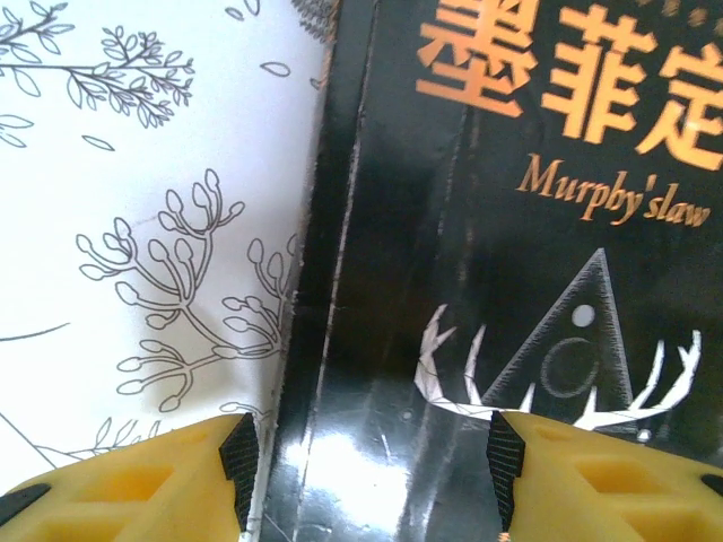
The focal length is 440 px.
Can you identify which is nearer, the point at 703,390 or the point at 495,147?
the point at 495,147

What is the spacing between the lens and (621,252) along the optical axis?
4.39 inches

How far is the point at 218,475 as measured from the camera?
2.89 inches

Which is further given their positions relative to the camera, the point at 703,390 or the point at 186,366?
the point at 703,390

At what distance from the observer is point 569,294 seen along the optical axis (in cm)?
11.0

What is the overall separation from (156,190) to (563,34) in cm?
9.3

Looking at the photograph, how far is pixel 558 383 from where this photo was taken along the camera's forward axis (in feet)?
0.38

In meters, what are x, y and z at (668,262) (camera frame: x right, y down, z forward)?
(0.081, -0.002, 0.116)

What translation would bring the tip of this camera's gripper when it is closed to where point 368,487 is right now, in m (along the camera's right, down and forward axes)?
(-0.001, 0.019, 0.014)

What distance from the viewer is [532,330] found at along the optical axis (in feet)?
0.36

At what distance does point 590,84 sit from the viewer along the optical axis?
99mm

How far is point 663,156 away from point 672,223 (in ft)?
0.06

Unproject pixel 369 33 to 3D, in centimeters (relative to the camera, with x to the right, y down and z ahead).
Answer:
(0.1, -4.6, 8.4)

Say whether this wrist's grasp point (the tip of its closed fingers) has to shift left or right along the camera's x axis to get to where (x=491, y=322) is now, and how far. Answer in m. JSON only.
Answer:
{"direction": "right", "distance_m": 0.028}

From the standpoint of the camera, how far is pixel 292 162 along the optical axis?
0.322ft

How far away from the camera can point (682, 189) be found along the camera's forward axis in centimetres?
11.2

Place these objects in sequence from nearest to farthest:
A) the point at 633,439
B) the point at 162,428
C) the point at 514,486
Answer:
1. the point at 514,486
2. the point at 162,428
3. the point at 633,439

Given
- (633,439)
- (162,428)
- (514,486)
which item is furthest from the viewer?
(633,439)

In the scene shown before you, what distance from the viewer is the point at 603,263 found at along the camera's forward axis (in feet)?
0.36

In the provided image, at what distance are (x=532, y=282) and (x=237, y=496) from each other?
0.08 m

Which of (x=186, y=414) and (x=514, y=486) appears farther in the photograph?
(x=186, y=414)

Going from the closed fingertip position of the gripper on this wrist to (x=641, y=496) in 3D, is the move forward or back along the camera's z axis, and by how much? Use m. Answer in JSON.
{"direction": "back", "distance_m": 0.034}

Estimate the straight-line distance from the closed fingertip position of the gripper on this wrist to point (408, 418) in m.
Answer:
0.01

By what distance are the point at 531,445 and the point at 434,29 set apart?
7.9 centimetres

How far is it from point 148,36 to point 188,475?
0.08 m

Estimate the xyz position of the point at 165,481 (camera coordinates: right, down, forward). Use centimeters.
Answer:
(-3.2, 3.4, 7.0)
